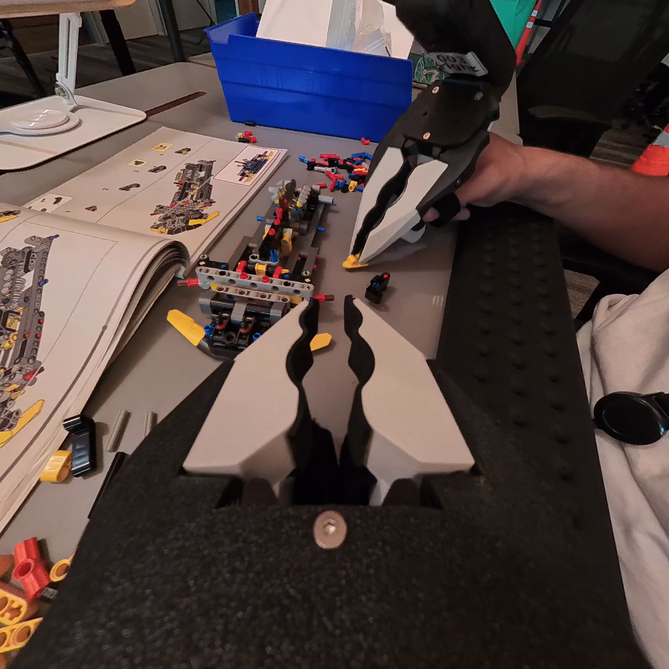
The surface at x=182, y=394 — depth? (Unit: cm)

18.3 centimetres.

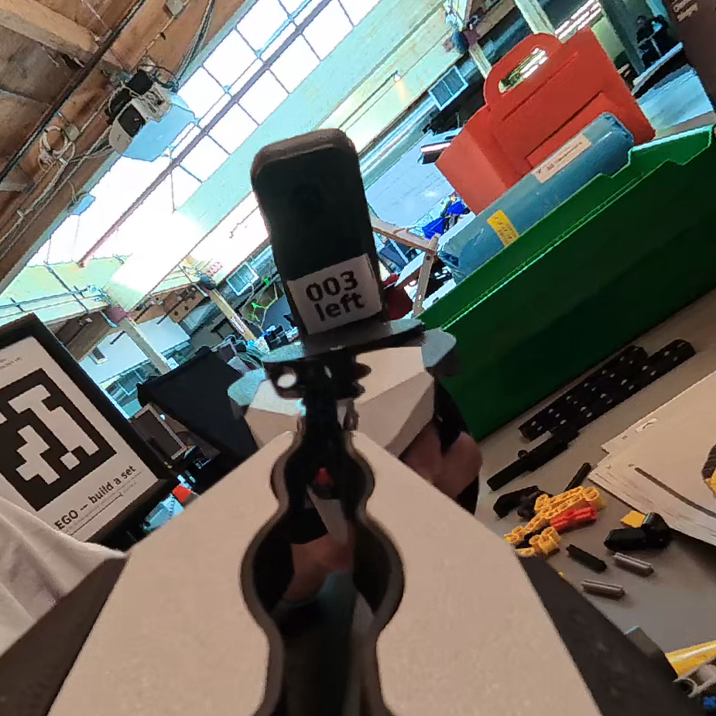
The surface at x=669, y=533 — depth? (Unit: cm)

27.8 centimetres.

